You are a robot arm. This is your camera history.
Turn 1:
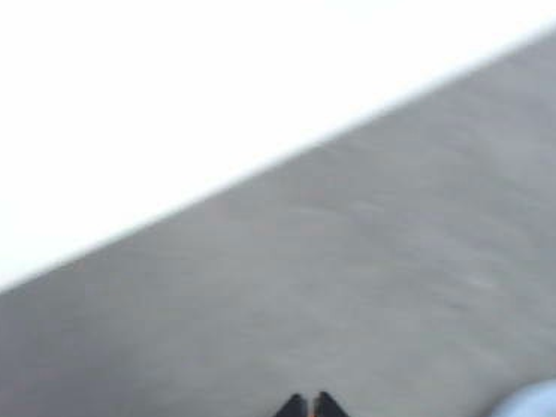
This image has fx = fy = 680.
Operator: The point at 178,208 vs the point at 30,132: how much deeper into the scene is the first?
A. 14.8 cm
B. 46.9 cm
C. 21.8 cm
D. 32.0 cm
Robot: A.
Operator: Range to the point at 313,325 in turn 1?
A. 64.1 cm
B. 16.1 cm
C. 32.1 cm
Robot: A.
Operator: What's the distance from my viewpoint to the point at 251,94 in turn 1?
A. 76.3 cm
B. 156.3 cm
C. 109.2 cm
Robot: A.
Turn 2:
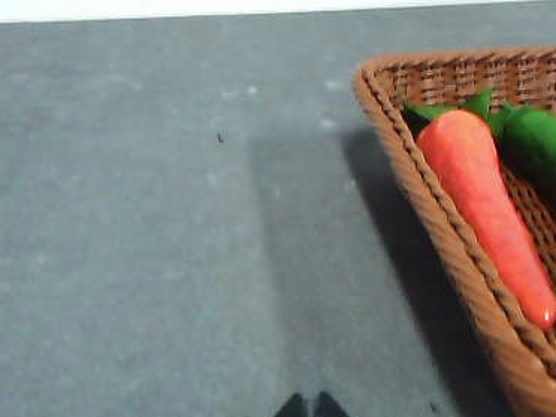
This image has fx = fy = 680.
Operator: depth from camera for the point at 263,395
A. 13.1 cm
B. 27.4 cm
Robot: B.
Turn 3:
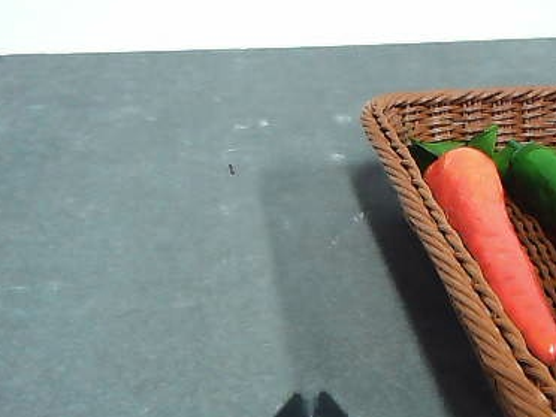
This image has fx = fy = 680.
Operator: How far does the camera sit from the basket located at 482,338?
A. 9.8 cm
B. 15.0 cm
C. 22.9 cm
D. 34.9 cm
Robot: C.
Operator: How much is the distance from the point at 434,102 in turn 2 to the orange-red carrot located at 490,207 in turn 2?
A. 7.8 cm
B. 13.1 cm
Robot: B.
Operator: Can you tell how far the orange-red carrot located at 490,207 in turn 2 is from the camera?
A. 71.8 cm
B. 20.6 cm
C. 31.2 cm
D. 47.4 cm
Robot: C.
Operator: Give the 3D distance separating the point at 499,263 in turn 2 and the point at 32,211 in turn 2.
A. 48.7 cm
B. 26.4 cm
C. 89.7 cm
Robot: B.
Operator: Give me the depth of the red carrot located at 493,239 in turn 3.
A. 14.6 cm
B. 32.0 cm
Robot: B.
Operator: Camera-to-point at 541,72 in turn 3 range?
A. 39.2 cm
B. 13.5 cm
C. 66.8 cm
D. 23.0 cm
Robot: C.
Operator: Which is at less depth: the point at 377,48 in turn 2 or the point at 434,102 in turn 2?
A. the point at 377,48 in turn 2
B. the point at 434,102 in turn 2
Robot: B.
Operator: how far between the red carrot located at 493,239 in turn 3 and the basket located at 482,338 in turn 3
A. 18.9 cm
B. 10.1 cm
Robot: B.
